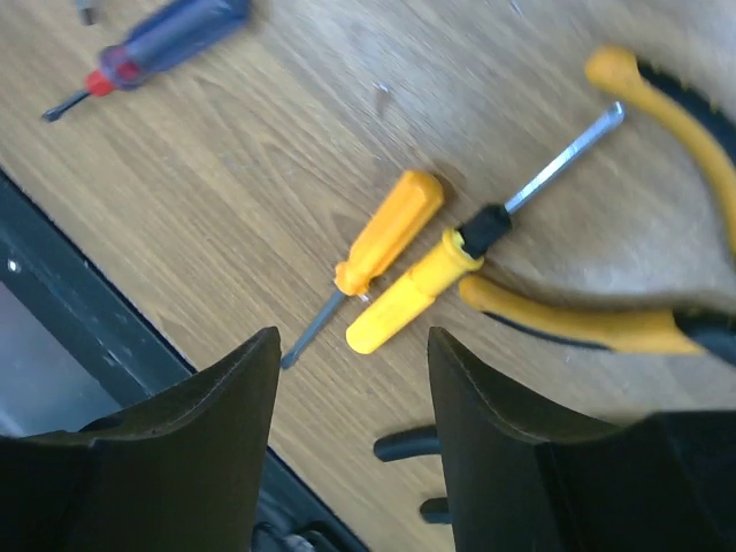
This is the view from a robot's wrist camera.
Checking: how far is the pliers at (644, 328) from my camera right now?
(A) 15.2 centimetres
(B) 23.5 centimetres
A
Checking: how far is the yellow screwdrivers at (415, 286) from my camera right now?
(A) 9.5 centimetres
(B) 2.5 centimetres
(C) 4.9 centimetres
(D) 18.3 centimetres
D
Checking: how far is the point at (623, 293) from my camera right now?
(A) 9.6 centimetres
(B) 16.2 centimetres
B
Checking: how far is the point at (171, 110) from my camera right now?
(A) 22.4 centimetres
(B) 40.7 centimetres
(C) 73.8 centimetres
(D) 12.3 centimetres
A
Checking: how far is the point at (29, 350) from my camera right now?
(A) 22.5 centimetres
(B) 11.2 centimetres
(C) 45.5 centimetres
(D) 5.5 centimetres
C
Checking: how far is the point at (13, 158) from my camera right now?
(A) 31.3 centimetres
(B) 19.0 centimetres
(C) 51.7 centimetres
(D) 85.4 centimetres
A
